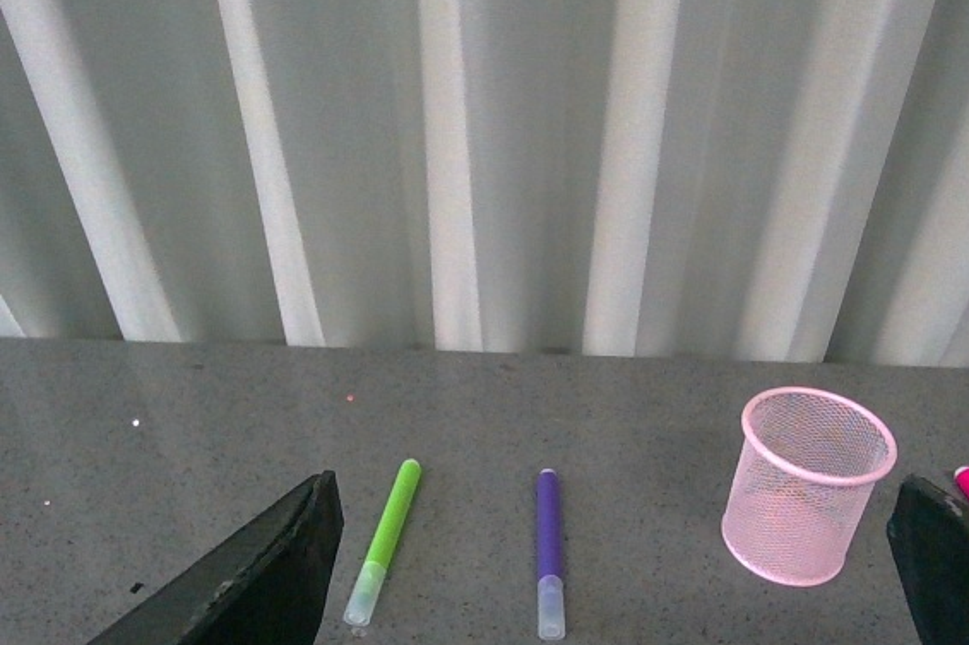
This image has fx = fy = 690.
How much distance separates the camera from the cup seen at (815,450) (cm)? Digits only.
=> 46.2
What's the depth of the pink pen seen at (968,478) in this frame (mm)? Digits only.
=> 520
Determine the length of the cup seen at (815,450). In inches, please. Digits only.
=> 5.1
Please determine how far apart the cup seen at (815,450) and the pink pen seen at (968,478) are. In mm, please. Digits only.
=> 154
